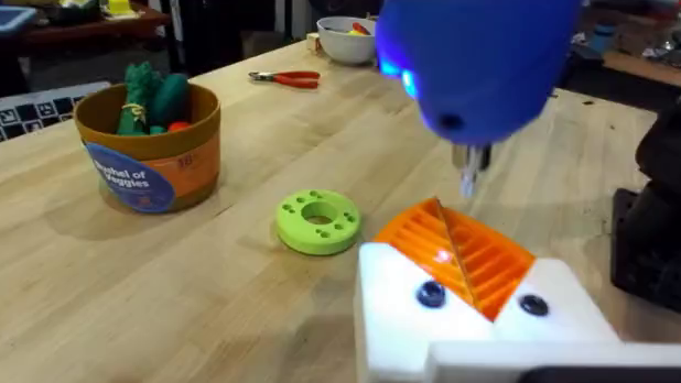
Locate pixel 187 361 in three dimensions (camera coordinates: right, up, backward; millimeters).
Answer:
(-112, -125, -294)

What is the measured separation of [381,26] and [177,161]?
33.8 centimetres

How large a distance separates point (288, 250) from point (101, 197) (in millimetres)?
220

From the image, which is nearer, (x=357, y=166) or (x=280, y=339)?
(x=280, y=339)

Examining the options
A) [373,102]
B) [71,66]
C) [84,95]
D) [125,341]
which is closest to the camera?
[125,341]

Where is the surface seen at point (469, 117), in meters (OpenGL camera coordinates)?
(0.031, 0.018, -0.096)

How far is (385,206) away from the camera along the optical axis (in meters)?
0.470

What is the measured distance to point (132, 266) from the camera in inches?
14.29

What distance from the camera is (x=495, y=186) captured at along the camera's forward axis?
0.525 metres

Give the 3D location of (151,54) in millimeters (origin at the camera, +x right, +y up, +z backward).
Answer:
(-1619, 1174, -3458)

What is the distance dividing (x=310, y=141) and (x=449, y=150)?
0.206m

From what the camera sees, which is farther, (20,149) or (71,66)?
(71,66)

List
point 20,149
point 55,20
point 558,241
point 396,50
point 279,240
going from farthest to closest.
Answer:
point 55,20 → point 20,149 → point 558,241 → point 279,240 → point 396,50

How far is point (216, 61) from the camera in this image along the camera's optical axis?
2496mm

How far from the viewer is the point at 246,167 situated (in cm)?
51.0

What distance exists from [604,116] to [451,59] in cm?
83.4

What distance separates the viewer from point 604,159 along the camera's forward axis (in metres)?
0.618

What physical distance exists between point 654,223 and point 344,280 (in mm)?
321

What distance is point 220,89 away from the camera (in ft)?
2.320

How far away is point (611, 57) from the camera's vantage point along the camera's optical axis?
1.574 meters

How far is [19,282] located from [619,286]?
1.808ft

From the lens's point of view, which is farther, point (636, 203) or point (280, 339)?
point (636, 203)

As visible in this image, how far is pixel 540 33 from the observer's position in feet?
0.266
